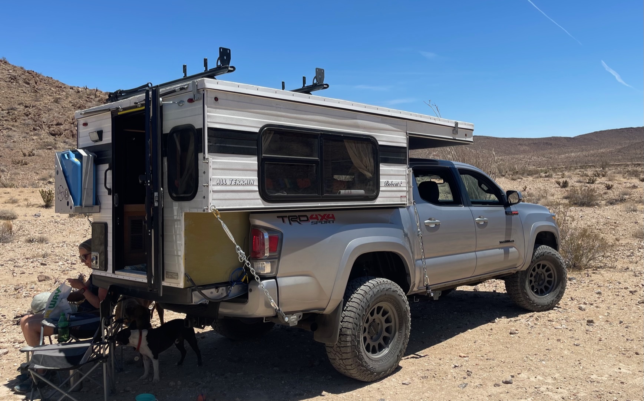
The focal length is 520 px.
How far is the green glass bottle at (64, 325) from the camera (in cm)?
474.2
